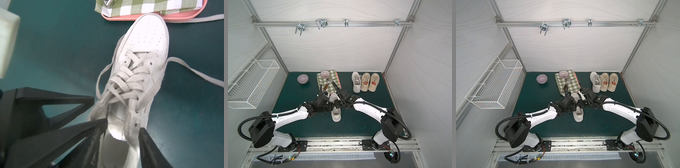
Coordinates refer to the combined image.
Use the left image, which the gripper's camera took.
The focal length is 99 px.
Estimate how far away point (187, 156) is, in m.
0.18
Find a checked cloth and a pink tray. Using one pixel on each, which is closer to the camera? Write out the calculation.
Checked cloth: at (148, 2), depth ≈ 21.0 cm
Pink tray: at (202, 10), depth ≈ 18.1 cm
Depths: 18.1 < 21.0
Closer: pink tray
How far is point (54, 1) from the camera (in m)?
0.32
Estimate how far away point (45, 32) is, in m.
0.32
